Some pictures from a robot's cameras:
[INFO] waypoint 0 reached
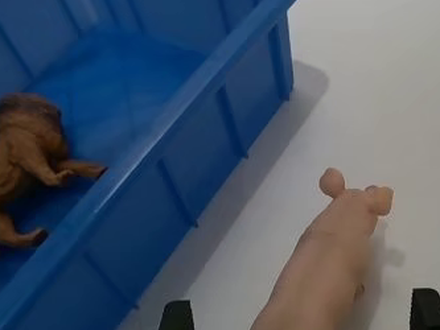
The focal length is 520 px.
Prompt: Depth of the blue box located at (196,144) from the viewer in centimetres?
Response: 23.5

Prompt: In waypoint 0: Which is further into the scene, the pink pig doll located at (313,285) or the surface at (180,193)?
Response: surface at (180,193)

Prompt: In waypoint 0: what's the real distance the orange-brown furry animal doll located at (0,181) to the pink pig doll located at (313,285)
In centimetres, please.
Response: 16.5

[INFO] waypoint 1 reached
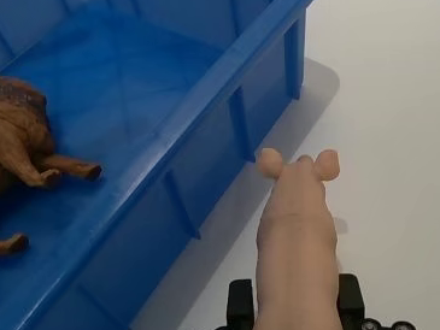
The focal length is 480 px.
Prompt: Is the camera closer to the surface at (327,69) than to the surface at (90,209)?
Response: no

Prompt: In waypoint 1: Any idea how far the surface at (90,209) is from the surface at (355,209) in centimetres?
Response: 12.1

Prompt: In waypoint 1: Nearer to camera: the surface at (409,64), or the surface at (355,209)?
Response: surface at (355,209)

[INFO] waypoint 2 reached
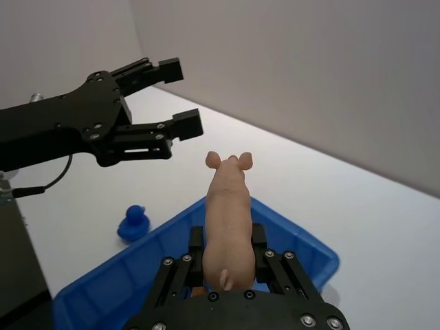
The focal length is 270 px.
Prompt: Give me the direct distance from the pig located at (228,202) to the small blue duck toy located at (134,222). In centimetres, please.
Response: 27.9

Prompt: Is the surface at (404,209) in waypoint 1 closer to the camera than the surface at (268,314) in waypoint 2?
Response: no

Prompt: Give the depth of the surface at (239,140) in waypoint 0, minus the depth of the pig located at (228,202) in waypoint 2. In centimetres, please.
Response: 10.7

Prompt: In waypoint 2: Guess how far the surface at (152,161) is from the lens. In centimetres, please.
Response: 57.0

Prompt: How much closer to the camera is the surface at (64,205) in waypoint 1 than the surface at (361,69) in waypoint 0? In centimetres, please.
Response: 7.5

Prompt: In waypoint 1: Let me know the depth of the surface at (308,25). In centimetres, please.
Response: 29.1

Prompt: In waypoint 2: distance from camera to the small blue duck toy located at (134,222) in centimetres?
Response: 39.8

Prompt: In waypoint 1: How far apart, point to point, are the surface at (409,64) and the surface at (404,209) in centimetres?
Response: 9.7

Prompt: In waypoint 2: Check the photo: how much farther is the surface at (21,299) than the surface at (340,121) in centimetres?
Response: 53.7

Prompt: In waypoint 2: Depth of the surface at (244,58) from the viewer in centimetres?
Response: 58.6

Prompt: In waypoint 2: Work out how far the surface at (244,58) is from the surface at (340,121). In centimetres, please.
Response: 24.6

